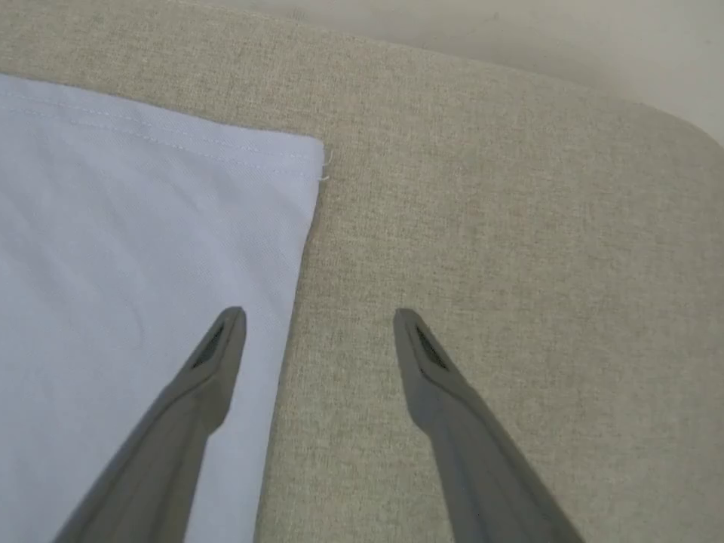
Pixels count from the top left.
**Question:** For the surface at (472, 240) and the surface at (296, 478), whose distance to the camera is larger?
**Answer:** The surface at (472, 240), it's more distant.

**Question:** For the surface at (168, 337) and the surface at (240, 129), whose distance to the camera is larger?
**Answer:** The surface at (240, 129), it's more distant.

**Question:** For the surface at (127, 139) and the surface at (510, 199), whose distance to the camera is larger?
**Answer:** The surface at (510, 199), it's more distant.

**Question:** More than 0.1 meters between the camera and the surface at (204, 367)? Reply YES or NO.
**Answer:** NO.

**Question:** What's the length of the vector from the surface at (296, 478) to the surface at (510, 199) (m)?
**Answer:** Best guess: 0.165 meters.

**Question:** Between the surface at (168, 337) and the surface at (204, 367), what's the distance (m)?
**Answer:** About 0.079 meters, straight-line.

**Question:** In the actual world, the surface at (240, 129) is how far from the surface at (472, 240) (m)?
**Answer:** My estimate is 0.122 meters.

